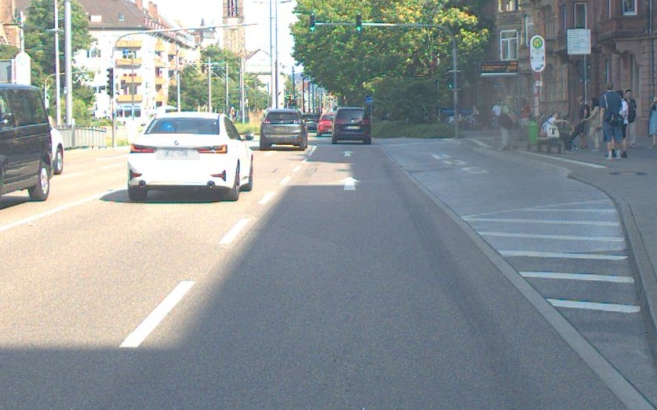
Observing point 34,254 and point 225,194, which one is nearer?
point 34,254

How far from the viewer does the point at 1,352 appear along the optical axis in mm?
7593

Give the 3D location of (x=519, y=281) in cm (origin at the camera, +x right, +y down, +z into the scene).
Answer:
(171, 65, 1061)

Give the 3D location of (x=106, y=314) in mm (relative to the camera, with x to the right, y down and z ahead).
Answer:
(-1651, 769, 9021)

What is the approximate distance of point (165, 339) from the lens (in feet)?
26.3

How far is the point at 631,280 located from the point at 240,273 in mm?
3511

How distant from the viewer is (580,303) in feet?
30.8

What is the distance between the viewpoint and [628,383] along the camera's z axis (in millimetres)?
6714

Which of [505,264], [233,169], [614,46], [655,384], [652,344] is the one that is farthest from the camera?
[614,46]

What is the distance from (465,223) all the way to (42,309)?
7.72m

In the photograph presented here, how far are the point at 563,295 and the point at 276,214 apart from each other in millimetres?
7951

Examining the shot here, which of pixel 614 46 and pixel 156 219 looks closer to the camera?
pixel 156 219

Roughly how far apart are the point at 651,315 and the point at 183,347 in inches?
133

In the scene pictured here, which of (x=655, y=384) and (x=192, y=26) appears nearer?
(x=655, y=384)

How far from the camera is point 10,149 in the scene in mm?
18284

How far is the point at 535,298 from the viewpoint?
379 inches

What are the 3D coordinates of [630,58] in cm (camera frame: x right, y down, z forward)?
(1393, -639, 5383)

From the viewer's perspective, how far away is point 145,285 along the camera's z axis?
410 inches

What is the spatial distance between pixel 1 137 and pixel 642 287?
441 inches

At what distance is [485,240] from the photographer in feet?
45.3

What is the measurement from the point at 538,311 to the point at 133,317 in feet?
9.94

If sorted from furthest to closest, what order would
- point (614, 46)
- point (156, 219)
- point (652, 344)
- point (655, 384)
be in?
point (614, 46), point (156, 219), point (652, 344), point (655, 384)

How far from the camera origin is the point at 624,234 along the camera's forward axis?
13450 mm
